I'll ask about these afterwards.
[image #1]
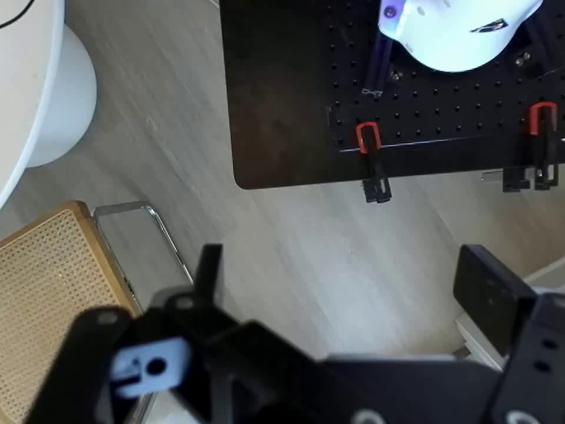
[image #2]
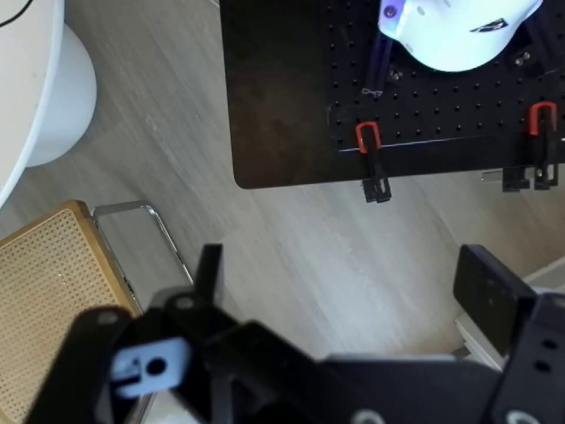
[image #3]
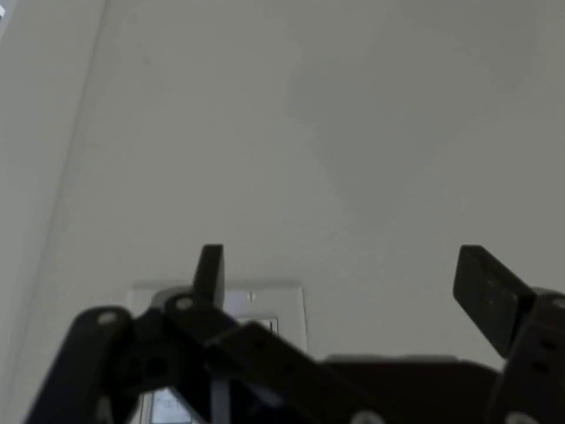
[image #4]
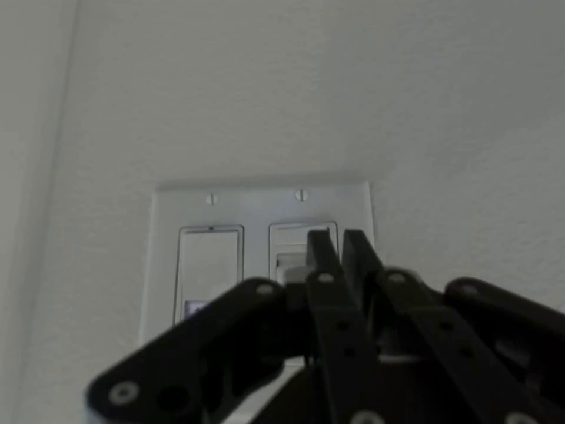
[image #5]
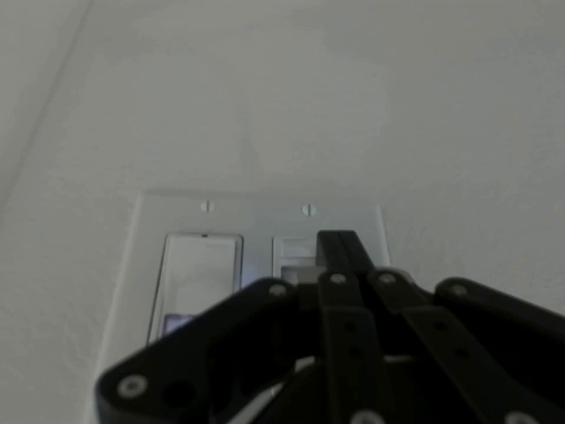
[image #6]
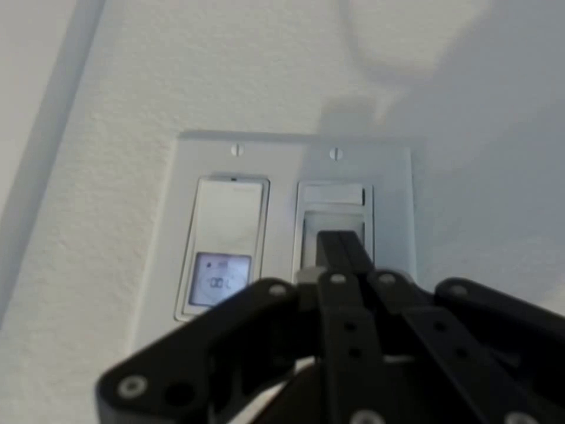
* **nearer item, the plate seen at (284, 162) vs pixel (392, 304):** pixel (392, 304)
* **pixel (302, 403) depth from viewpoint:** 3.3 inches
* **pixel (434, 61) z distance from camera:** 9.1 inches
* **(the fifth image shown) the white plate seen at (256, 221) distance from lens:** 7.6 inches
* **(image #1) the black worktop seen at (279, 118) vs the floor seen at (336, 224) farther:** the floor
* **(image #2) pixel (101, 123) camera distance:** 55.7 inches
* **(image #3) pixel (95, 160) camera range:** 13.2 inches
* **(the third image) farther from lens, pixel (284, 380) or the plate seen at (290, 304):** the plate seen at (290, 304)
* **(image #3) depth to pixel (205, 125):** 14.3 inches
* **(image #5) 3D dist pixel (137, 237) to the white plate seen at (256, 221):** 2.1 inches
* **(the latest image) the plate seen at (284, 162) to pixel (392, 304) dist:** 4.0 inches
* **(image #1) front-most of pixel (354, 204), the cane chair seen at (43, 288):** the cane chair seen at (43, 288)
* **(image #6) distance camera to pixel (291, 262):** 7.1 inches
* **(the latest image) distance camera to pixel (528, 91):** 8.8 inches
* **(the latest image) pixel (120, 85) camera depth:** 9.0 inches
